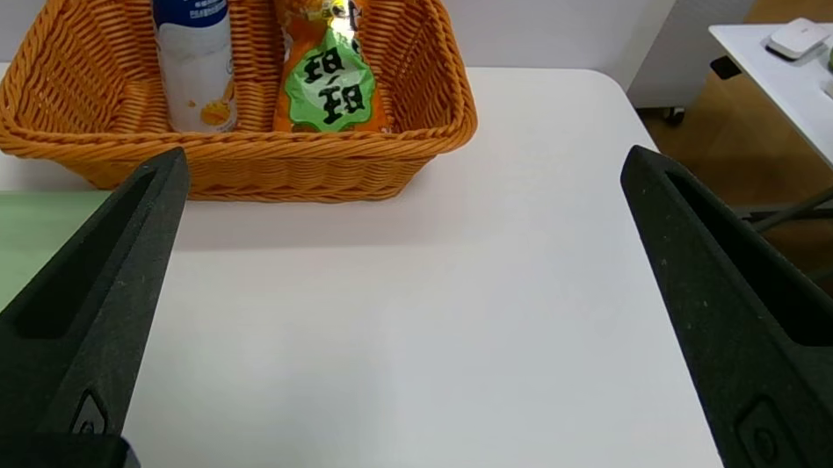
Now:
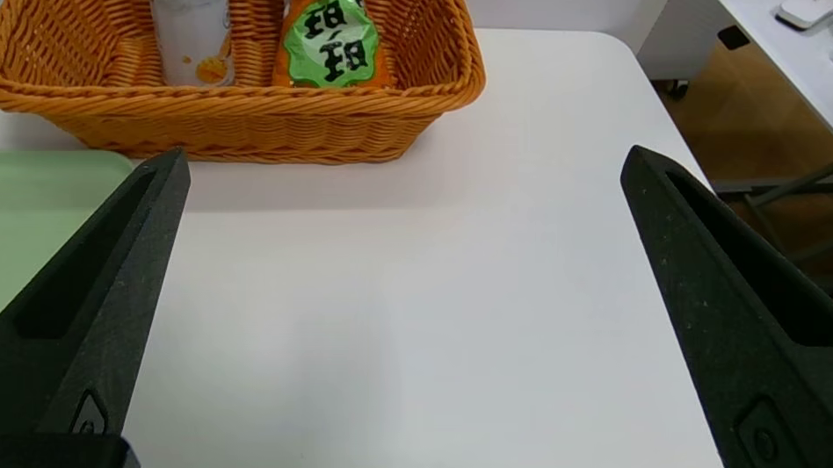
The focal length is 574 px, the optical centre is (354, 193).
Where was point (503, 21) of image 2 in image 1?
[496, 59]
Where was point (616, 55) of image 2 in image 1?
[606, 93]
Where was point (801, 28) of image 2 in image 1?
[791, 58]
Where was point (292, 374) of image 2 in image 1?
[293, 410]
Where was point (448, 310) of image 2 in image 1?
[445, 345]
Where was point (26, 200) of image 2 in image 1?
[36, 240]
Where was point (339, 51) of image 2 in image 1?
[337, 95]
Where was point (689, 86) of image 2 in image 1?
[685, 113]
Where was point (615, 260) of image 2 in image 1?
[608, 294]
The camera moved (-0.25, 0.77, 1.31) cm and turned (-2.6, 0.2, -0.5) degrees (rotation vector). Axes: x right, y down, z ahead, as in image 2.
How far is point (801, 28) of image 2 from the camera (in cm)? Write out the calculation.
Match in image 1: (791, 58)
Lens distortion: small
Without the rotation = (791, 58) rotated by (2.6, -0.2, 0.5) degrees = (794, 34)
Shift in x = 794 - 801 = -7 px, too small to triangulate
Depth ~ 98.7 cm
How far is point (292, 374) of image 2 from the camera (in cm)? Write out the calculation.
Match in image 1: (293, 410)
Lens distortion: small
Without the rotation = (293, 410) rotated by (2.6, -0.2, 0.5) degrees = (290, 380)
Shift in y = 380 - 374 = 6 px, too small to triangulate
Depth ~ 30.3 cm
